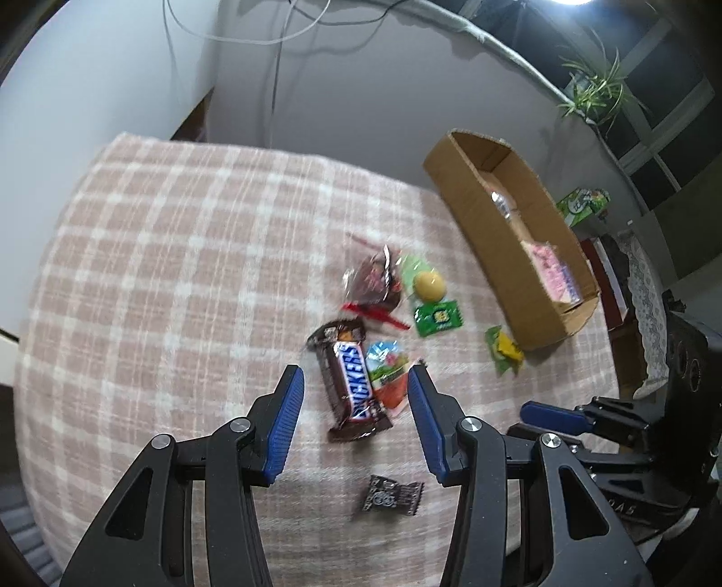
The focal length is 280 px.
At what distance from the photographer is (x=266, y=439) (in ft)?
0.24

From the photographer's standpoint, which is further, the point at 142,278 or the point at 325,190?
the point at 325,190

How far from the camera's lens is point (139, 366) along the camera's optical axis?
5.41 inches

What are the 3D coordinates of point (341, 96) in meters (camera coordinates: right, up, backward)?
(-0.033, 0.460, -0.506)

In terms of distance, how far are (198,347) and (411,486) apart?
0.18 metres

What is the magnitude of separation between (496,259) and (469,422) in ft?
0.73

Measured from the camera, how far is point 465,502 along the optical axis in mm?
49

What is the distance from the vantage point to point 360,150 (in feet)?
2.14

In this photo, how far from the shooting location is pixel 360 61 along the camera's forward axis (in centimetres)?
42.1

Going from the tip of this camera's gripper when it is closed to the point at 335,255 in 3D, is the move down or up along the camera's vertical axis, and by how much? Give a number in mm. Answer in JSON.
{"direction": "up", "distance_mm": 70}

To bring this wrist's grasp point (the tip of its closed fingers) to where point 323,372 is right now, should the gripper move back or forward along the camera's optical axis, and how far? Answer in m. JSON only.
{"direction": "forward", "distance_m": 0.049}

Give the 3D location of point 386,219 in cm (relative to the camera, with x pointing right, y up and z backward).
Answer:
(2.8, 7.6, -25.4)

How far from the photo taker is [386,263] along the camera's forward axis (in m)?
0.19

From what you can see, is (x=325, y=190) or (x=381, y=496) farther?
(x=325, y=190)

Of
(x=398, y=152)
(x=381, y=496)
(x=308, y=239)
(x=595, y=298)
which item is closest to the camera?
(x=381, y=496)

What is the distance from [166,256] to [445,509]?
29.2 cm

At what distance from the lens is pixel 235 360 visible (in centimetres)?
16.5

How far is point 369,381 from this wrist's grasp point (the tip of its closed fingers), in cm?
4.7

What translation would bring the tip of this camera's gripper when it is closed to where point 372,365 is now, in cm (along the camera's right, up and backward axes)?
(1.0, -0.7, -4.4)

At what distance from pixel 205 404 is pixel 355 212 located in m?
0.20

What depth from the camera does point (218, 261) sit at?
0.18 metres

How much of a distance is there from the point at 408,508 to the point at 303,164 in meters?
0.31

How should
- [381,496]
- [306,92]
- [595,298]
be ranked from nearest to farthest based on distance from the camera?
[381,496] < [595,298] < [306,92]

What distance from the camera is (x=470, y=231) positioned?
27.5cm

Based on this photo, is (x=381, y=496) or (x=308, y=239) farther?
(x=308, y=239)

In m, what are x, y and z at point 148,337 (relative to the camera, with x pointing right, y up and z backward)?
(-0.139, -0.025, -0.146)

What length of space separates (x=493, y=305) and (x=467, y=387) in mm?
96
